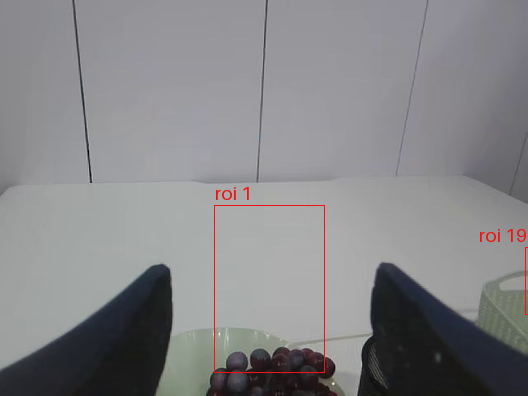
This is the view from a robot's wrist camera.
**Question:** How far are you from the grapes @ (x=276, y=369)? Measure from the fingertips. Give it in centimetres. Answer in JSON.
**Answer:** {"result_cm": 26.4}

